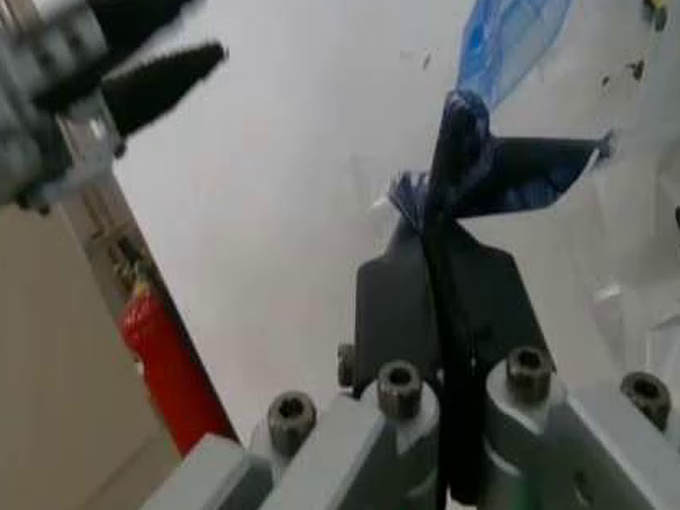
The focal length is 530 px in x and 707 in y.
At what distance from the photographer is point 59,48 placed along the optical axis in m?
0.173

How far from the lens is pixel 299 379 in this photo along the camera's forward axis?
0.736 metres

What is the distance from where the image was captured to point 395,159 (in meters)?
0.515

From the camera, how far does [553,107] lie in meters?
0.398

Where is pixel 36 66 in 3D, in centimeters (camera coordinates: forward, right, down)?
(17.3, -9.7, -4.5)

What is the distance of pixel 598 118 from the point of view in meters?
0.366

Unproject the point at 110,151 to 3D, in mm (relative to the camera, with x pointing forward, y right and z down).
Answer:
(273, -115, -39)

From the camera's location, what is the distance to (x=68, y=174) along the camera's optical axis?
257 millimetres

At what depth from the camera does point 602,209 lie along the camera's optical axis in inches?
15.02

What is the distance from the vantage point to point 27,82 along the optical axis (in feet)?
0.574

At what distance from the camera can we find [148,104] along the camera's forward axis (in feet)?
0.915
